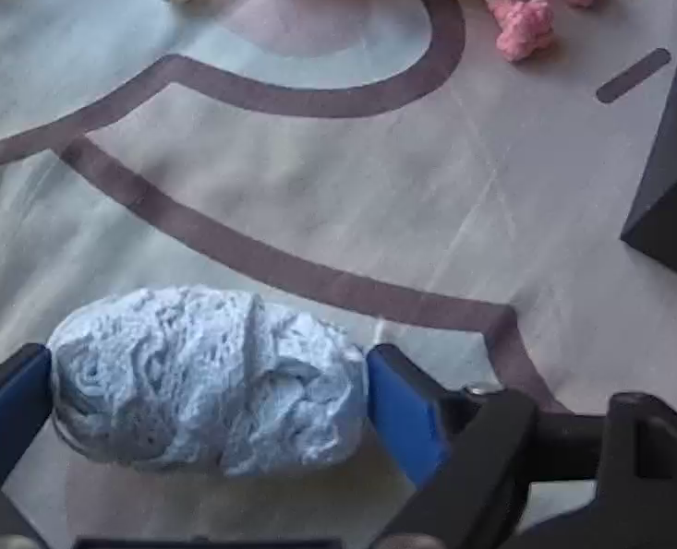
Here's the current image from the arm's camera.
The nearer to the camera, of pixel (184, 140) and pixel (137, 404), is pixel (137, 404).
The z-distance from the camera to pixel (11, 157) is 8.5 in.
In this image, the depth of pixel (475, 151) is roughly 8.3 in.
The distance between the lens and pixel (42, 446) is 7.4 in.
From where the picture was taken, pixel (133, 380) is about 5.0 in away.
